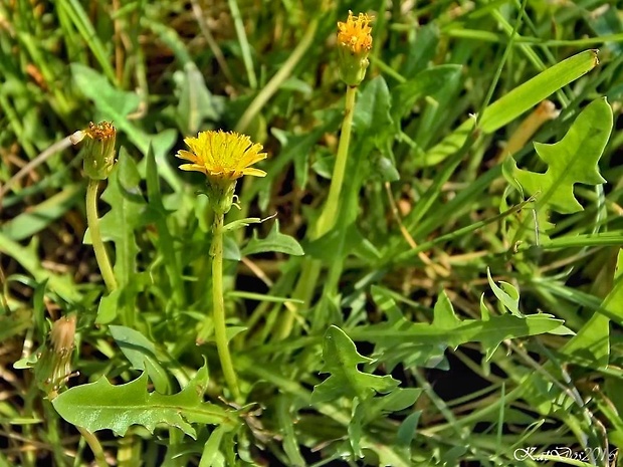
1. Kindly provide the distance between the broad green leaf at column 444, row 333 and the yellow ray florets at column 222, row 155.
11.7 cm
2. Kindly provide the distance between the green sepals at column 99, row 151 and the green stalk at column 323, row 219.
11.5 cm
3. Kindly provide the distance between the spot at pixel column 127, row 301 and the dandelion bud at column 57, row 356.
6.3 cm
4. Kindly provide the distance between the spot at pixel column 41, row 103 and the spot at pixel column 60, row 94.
1.3 cm
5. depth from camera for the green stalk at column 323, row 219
44.9 cm
